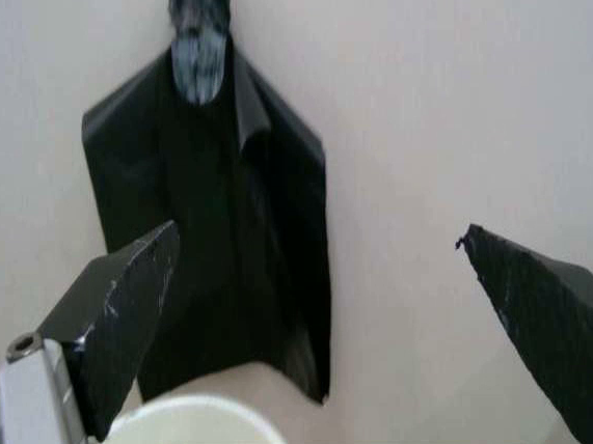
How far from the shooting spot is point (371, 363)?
520 mm

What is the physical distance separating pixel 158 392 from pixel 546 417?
595mm

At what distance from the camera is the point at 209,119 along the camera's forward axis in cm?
40.4

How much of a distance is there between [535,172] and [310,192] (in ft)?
0.998

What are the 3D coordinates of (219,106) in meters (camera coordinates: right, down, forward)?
(-0.093, -0.104, 0.401)

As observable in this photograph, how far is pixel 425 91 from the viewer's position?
17.05 inches

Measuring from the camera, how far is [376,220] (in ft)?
1.545

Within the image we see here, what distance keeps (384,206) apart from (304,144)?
144 millimetres

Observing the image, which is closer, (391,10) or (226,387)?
(391,10)

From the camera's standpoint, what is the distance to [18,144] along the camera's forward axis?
46.1 centimetres

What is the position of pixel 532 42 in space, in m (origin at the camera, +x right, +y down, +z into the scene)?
(0.287, -0.164, 0.417)

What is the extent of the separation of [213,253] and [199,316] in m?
0.076

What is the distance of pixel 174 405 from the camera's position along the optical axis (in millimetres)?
383

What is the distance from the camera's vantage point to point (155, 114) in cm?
40.2

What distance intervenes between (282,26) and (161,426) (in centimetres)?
39.2

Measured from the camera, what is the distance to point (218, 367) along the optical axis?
0.503 metres

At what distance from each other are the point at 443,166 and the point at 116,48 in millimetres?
446

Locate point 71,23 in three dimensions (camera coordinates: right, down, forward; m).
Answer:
(-0.294, -0.194, 0.423)

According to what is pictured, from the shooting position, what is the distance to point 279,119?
1.295 ft

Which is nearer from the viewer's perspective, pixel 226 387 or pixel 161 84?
pixel 161 84
